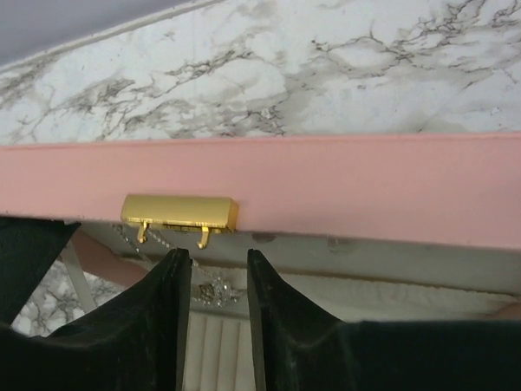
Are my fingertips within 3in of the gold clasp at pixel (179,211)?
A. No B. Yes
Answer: B
